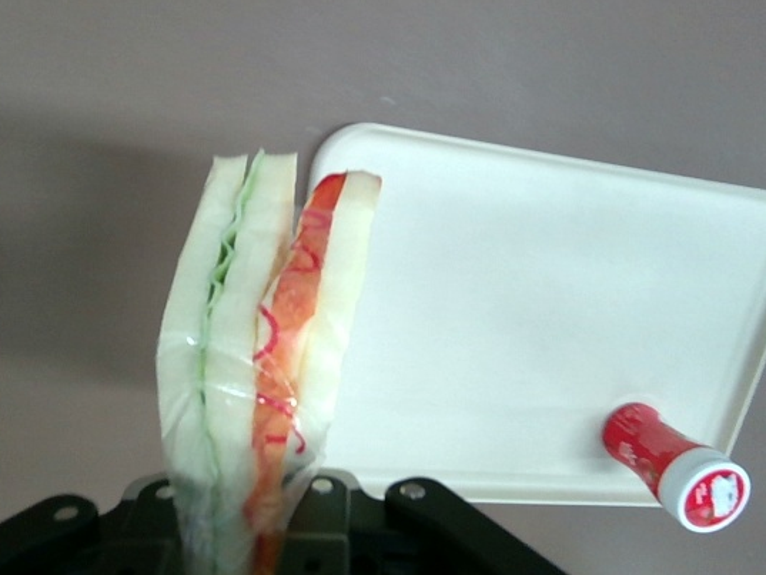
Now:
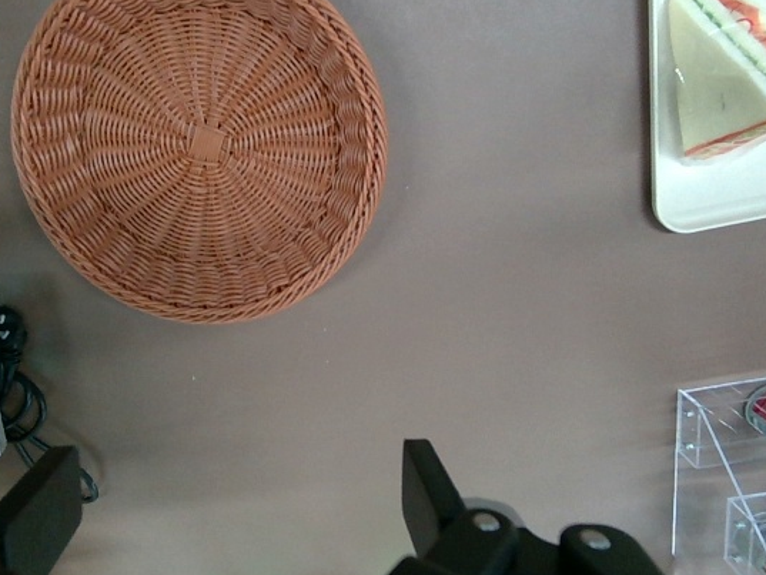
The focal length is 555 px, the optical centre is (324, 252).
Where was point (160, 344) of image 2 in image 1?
out of view
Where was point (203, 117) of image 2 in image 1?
out of view
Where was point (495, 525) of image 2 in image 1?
on the gripper
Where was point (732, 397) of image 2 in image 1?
out of view
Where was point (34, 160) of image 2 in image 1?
out of view
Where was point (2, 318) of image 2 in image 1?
out of view
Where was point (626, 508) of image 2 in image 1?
out of view
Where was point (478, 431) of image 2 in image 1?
out of view
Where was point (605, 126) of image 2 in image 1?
hidden
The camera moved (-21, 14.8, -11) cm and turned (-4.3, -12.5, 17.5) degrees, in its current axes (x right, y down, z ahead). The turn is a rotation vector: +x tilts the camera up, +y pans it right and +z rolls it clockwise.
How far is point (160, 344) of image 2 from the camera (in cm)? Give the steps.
In image 1: out of view, so can't triangulate
Depth ~ 54.0 cm
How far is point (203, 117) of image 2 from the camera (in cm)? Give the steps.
In image 1: out of view, so can't triangulate
Depth ~ 46.7 cm
